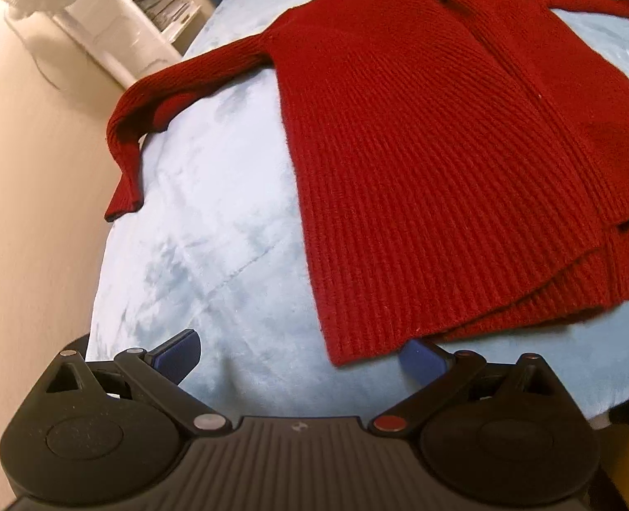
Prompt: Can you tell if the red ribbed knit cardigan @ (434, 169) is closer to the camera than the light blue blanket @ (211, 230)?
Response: yes

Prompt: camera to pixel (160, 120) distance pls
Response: 38.0 cm

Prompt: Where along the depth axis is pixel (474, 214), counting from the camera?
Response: 13.9 cm

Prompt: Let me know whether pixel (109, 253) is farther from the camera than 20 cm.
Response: yes

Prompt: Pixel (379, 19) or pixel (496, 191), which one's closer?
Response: pixel (496, 191)

